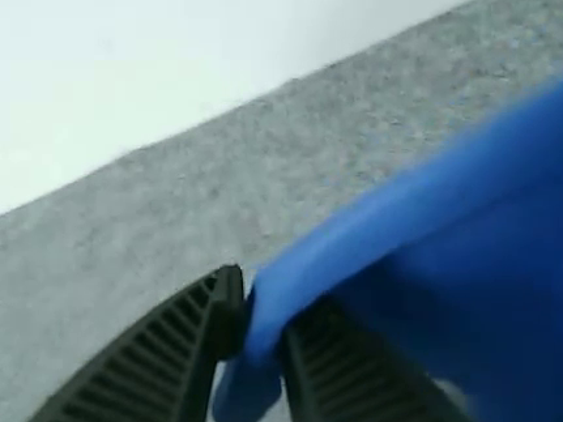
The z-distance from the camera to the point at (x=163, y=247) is 31cm.
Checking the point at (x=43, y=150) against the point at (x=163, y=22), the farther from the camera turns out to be the point at (x=43, y=150).
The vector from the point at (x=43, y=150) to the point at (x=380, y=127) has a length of 19cm.
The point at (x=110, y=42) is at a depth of 29cm.
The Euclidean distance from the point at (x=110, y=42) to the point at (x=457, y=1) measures 19cm.
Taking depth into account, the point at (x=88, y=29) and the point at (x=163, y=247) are 11cm apart.
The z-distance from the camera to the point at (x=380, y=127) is 30cm.
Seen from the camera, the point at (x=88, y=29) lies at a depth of 28cm.
